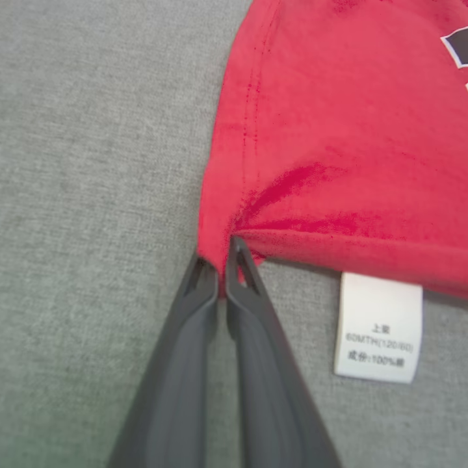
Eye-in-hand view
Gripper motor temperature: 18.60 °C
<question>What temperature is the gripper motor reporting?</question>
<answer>18.60 °C</answer>
<question>What does the white rectangular care label at <378, 327> measure across?</question>
<answer>0.028 m wide.</answer>
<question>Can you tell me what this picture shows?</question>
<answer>A dark two-fingered gripper is at the corner of a red garment with a white label, lying on a grey fabric surface.</answer>
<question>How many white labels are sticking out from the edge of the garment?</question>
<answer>There is one white label.</answer>
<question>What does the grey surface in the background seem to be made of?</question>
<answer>It seems to be made of woven fabric.</answer>
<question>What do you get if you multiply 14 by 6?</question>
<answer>84</answer>
